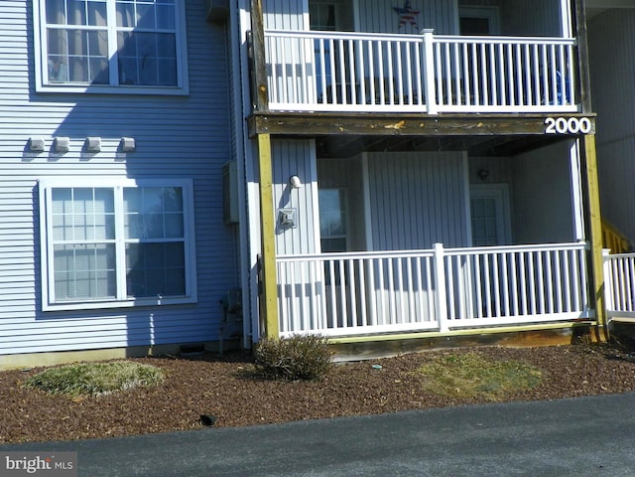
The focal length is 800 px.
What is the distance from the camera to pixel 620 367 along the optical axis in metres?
10.2

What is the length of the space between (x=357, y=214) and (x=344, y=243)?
0.59 metres

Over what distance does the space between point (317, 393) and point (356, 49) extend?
5956 mm

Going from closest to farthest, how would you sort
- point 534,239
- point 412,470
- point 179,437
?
point 412,470, point 179,437, point 534,239

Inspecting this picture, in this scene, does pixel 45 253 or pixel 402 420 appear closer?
pixel 402 420

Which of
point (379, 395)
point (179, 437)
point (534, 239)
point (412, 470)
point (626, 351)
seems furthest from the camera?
point (534, 239)

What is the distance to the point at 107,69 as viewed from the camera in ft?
38.7

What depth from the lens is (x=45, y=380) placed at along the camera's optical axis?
936cm

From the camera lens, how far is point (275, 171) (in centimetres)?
1130

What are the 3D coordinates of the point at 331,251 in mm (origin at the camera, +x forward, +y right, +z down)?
(12977, 234, 218)

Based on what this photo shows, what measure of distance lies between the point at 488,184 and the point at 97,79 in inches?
267

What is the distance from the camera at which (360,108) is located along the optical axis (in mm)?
10977

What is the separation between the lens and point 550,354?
10.7 meters

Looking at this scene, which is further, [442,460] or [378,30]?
[378,30]

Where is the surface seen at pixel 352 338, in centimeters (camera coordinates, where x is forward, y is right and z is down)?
(1063, 47, 133)

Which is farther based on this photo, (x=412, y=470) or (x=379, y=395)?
(x=379, y=395)

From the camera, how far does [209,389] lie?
363 inches

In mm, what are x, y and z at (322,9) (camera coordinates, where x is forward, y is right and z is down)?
(13023, 89, -3734)

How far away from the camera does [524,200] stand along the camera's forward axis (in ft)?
45.1

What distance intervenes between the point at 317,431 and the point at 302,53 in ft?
17.9

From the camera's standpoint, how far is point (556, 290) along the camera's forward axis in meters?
12.0

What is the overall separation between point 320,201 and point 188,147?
7.81 feet

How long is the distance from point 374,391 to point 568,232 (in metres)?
5.08
